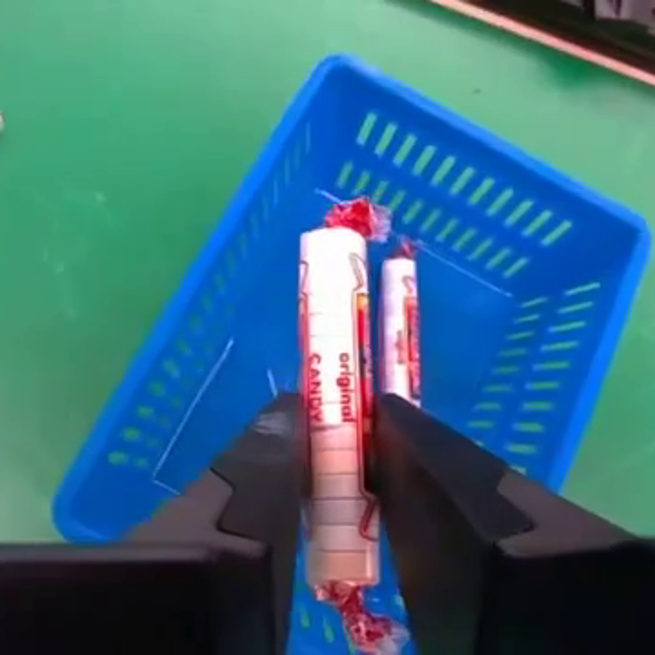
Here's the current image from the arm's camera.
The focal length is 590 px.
Gripper tips nearest to the blue bucket at pixel 224,364 or the whitish candy roll at pixel 330,393? whitish candy roll
